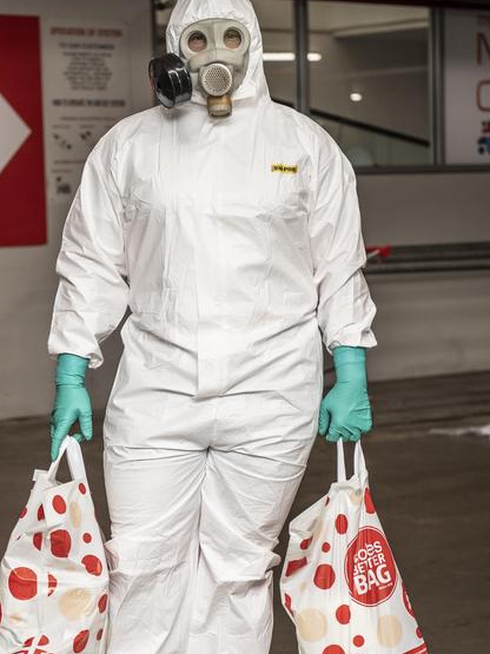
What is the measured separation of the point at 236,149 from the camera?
8.24 feet

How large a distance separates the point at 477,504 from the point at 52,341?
273cm

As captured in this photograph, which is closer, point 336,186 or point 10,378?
point 336,186

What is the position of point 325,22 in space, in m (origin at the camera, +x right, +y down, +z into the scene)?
(0.45, -1.70, 7.57)

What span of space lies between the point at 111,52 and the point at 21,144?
26.9 inches

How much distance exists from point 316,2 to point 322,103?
0.55m

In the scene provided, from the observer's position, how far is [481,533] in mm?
4510

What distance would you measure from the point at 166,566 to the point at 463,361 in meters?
5.79

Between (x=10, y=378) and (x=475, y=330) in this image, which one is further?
(x=475, y=330)

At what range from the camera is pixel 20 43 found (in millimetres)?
6633

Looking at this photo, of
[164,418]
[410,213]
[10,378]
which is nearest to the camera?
[164,418]

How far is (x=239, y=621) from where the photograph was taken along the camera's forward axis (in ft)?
8.32

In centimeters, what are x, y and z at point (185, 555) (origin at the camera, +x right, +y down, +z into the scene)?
(-11, 43, 254)

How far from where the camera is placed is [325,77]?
300 inches

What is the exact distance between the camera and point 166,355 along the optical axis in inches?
98.0

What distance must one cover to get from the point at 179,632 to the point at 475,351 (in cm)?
583

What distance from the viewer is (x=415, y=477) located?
541 centimetres

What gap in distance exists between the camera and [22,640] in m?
2.47

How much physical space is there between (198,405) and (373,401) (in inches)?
181

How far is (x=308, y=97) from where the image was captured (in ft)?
24.8

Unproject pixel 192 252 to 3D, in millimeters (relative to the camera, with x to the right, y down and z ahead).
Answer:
(-95, -135, 2465)

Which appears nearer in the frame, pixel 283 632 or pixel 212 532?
pixel 212 532

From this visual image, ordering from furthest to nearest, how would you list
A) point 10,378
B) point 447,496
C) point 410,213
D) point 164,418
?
point 410,213 > point 10,378 > point 447,496 > point 164,418
